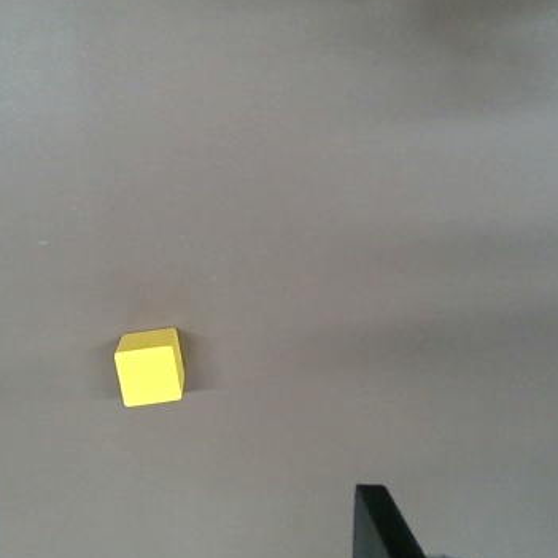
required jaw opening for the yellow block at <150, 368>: 5.2cm
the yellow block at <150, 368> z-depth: 49.7cm
